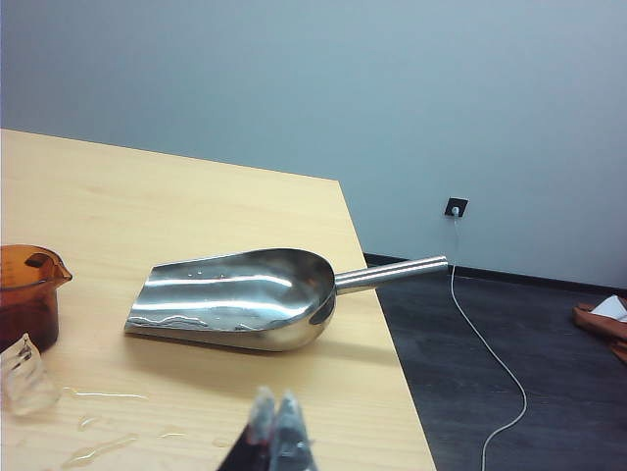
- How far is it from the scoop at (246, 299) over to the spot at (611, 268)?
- About 2.46 m
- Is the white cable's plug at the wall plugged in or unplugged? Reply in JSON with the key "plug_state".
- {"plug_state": "plugged in"}
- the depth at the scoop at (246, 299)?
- About 0.39 m
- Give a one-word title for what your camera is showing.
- Scoop
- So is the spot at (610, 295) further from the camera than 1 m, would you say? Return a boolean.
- True
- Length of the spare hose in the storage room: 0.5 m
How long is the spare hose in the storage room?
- It's 0.5 m long.
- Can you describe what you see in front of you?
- A shiny metal scoop lies on a light wooden table, with an amber jug-like container and a clear, ice-like chunk at the left, near some wet streaks. Behind the table is a plain pale wall, and a white cable runs from a wall outlet down to the dark floor. The tips of a gripper show at the bottom of the view.
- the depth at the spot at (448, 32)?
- About 1.68 m
